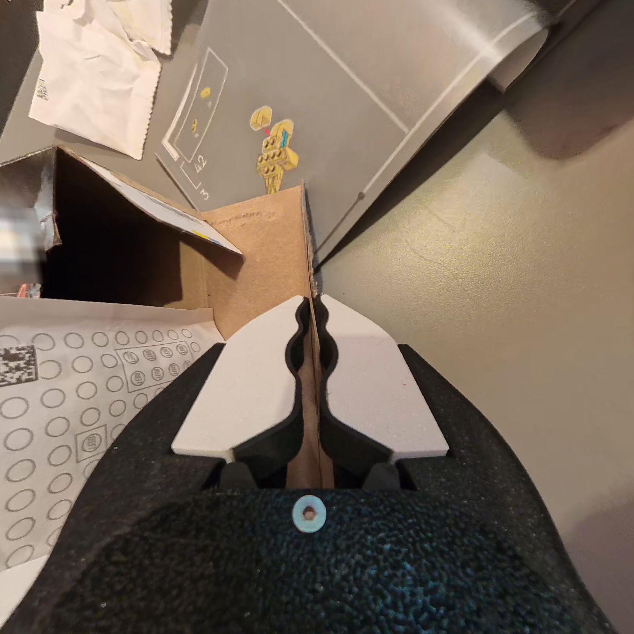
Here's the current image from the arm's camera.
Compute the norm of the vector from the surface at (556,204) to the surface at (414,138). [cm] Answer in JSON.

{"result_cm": 6.9}

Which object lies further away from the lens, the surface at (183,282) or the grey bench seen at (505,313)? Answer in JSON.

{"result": "surface at (183,282)"}

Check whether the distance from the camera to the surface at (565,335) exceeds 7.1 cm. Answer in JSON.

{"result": true}

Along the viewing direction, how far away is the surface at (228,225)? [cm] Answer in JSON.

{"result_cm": 16.2}

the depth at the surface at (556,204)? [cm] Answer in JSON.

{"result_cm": 12.5}

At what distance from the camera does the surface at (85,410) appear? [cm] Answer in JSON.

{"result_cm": 9.3}

